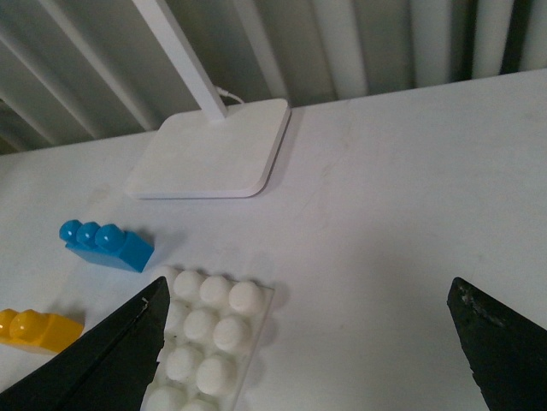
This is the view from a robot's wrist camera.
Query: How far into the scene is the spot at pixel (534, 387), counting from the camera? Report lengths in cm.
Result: 7.1 centimeters
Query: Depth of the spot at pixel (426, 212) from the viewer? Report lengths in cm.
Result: 29.1 centimeters
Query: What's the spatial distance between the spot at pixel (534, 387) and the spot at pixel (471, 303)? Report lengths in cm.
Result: 2.2 centimeters
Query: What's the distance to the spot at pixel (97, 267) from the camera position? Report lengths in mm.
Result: 405 millimeters
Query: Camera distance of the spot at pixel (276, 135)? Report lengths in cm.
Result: 40.0 centimeters
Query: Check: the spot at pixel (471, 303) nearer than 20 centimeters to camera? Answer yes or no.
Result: yes
